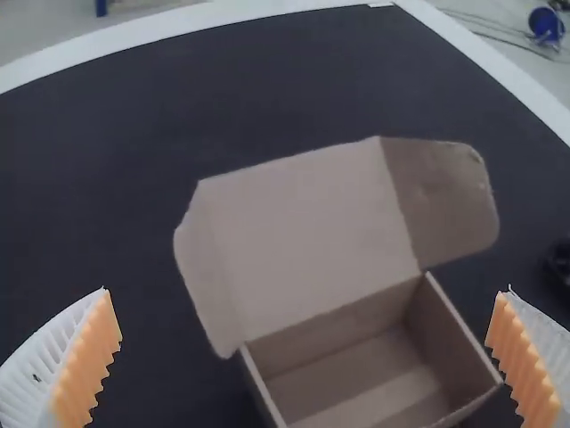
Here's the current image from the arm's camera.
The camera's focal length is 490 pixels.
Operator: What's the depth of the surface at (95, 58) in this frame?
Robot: 80.0 cm.
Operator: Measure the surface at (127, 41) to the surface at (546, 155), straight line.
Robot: 79.1 cm.
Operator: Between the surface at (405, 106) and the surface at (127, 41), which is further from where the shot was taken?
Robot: The surface at (127, 41).
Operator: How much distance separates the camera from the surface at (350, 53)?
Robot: 83.6 cm.
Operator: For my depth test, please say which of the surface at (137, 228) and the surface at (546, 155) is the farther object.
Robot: The surface at (546, 155).
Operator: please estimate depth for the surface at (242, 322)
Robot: 36.1 cm.
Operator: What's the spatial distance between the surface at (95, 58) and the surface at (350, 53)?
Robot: 47.9 cm.
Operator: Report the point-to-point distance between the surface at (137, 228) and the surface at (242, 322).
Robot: 24.1 cm.
